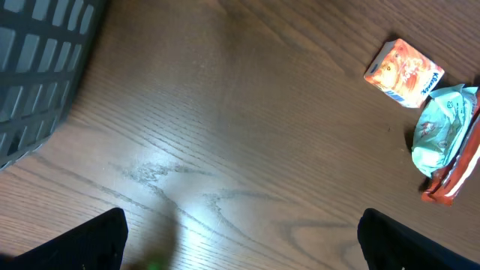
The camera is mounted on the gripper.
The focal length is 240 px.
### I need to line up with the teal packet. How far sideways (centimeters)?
25 cm to the right

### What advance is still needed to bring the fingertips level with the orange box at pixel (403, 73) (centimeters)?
22 cm

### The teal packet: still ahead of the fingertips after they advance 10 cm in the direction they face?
yes

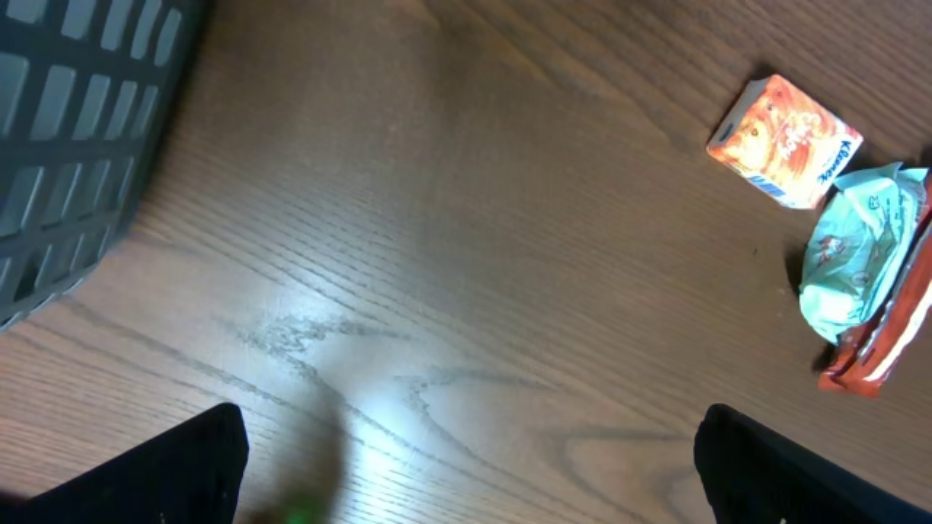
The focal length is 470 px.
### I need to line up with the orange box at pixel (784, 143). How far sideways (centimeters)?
19 cm to the right

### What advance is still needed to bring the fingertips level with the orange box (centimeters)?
22 cm

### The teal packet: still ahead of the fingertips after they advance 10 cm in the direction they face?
yes

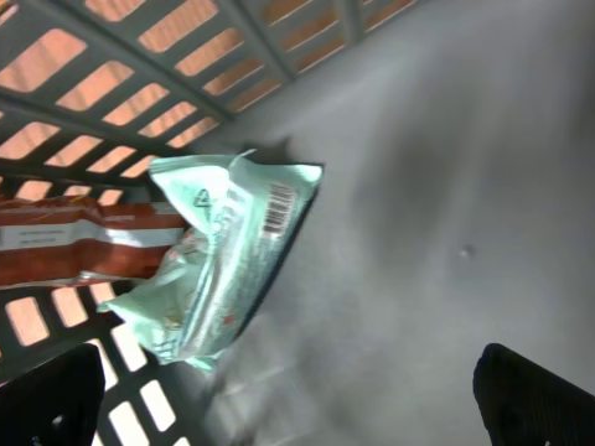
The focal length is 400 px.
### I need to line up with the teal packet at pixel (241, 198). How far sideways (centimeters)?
2 cm to the left

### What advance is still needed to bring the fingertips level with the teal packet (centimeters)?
10 cm

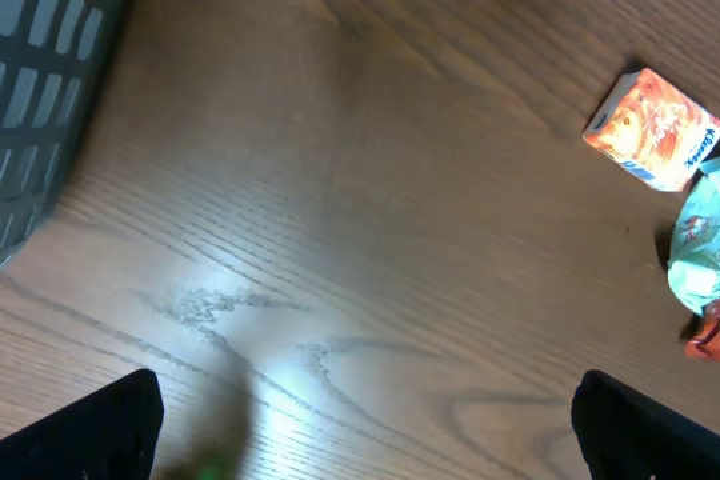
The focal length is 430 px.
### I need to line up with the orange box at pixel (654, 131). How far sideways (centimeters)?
19 cm to the right

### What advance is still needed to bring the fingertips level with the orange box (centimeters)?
21 cm

